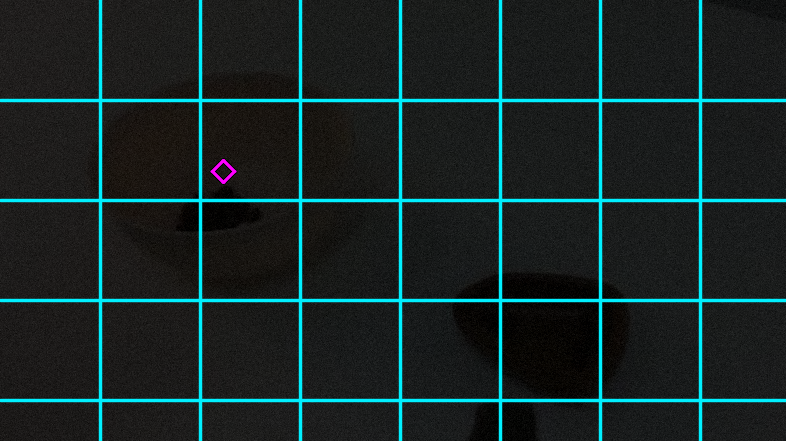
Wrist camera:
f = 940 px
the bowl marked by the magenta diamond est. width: 14.2 cm
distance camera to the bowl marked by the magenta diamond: 60.3 cm
